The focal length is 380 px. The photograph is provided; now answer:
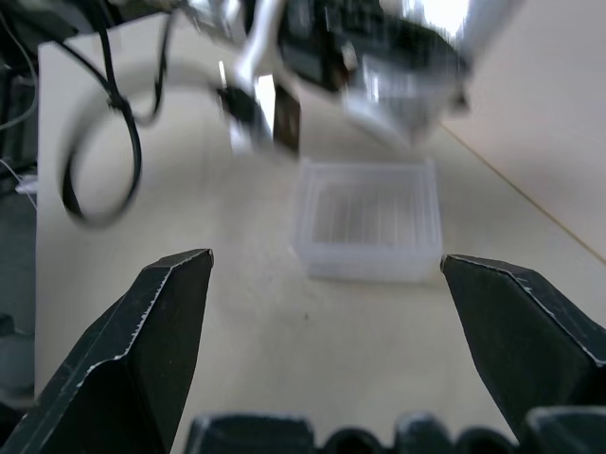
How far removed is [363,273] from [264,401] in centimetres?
10.7

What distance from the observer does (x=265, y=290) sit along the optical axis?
266 mm

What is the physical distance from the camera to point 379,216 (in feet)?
0.965

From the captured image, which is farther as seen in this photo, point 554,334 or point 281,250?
point 281,250

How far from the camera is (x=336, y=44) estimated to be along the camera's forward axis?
0.599 feet

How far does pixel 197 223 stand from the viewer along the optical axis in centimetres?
31.0

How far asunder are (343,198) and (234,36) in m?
0.147

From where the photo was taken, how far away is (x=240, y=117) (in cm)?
20.0

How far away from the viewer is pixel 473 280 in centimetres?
8.8

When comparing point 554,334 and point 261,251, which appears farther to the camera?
point 261,251

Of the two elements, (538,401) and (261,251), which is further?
(261,251)

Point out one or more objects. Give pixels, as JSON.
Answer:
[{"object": "clear box", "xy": [369, 220]}]

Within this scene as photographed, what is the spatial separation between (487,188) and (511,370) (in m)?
0.264

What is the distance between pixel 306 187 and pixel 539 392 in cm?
26.8

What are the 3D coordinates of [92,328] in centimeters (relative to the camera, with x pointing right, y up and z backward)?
(-3.4, -1.7, -6.2)

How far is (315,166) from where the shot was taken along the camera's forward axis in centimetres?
33.7

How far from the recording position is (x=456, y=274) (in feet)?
0.314

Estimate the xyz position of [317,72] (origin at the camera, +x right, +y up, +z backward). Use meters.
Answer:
(0.009, 0.080, -0.195)
